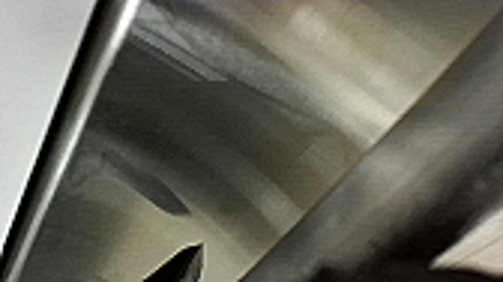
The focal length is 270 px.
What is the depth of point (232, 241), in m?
0.210
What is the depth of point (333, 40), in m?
0.132
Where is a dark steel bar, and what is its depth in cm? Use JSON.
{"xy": [441, 145], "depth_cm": 15.9}
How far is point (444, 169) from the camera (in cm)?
16.3
